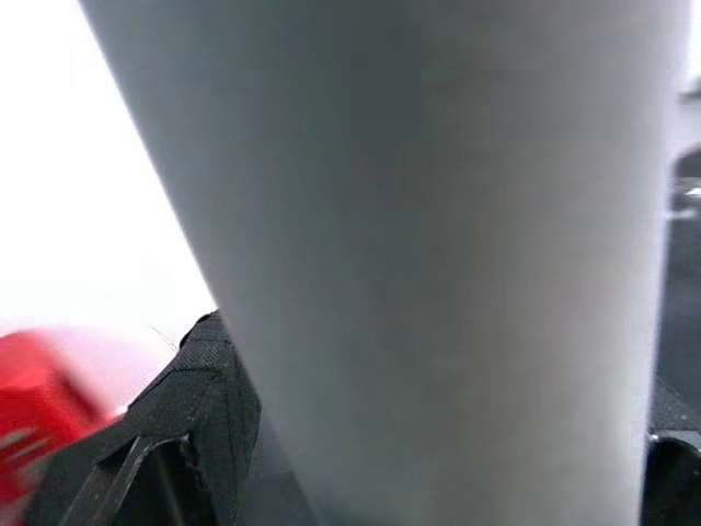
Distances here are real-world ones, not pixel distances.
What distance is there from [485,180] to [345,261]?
0.017 m

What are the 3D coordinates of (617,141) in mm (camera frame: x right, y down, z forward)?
(29, -13, 49)

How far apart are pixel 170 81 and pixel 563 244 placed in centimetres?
4.7

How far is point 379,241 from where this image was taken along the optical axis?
0.046 meters

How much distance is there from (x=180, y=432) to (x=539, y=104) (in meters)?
0.060

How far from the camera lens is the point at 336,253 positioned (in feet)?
0.158

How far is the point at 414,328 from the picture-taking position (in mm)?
50

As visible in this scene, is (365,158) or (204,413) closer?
(365,158)

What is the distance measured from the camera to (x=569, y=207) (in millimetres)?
48

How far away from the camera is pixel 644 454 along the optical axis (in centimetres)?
6.1

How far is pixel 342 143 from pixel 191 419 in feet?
0.146

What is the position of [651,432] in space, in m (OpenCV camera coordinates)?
(0.041, 0.024, 0.061)

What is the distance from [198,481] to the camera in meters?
0.063

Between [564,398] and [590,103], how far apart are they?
0.035m

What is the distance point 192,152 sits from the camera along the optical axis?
2.05 inches

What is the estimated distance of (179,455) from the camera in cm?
6.0

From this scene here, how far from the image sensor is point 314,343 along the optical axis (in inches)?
2.20

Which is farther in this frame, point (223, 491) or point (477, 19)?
point (223, 491)

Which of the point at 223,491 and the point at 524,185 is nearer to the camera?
the point at 524,185

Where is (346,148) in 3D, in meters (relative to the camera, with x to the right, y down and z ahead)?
(-0.001, -0.011, 0.043)
